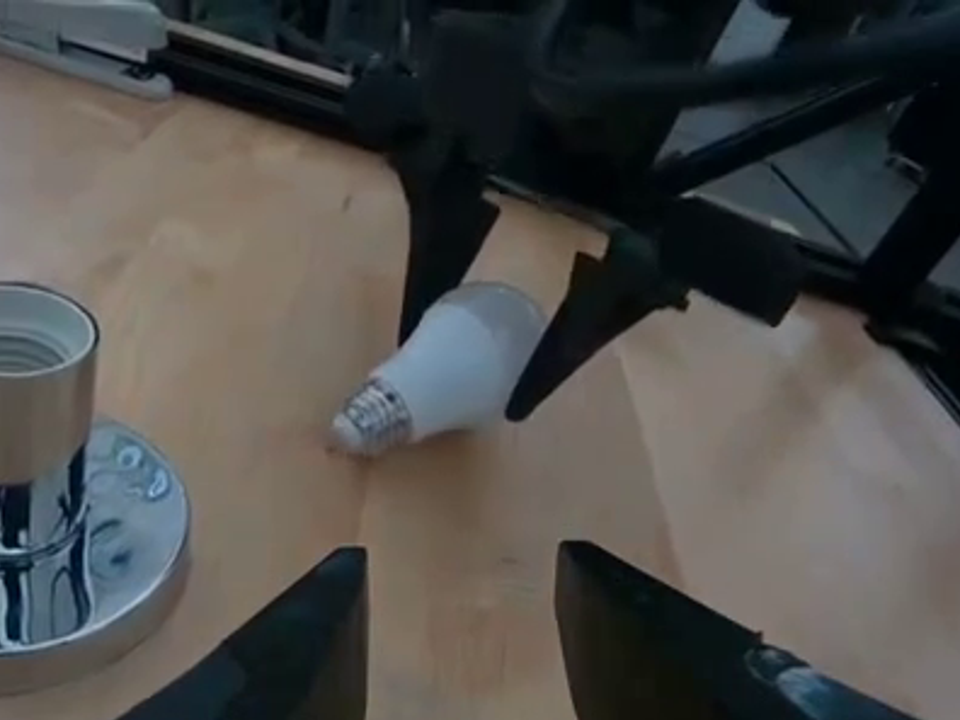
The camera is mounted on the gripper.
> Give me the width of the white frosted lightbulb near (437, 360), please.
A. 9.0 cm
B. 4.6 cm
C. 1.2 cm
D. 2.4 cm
B
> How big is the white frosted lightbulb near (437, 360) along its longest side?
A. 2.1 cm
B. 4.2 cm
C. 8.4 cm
C
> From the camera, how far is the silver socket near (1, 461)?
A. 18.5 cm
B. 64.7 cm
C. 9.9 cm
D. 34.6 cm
A
